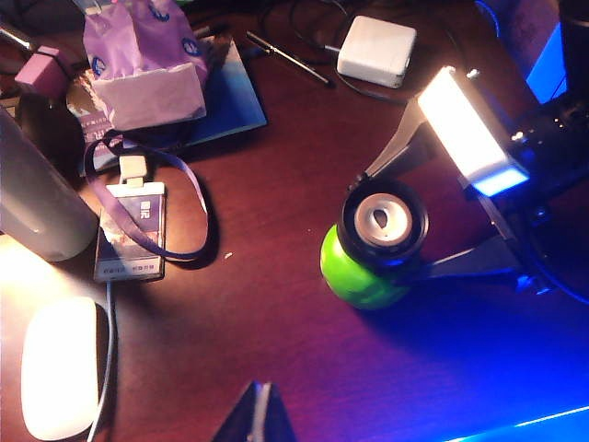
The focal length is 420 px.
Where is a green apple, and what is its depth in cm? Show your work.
Pixel: (354, 275)
Edges: (321, 247), (387, 305)
Apparent span = sqrt((387 - 321)**2 + (305 - 247)**2) = 88 px
Physical span ~ 6.9 cm
Distance from the camera = focal length * physical span / apparent span = 420 * 6.9 / 88 = 32.9 cm
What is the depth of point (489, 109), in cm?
21.0
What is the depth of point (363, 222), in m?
0.291
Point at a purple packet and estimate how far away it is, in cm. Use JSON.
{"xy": [143, 60], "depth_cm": 39.3}
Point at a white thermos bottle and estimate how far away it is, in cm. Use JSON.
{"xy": [32, 193], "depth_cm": 32.6}
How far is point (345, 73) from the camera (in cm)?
50.1
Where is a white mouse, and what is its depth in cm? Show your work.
Pixel: (56, 364)
Edges: (21, 366), (104, 371)
Apparent span = sqrt((104 - 21)**2 + (371 - 366)**2) = 83 px
Physical span ~ 6.7 cm
Distance from the camera = focal length * physical span / apparent span = 420 * 6.7 / 83 = 33.9 cm
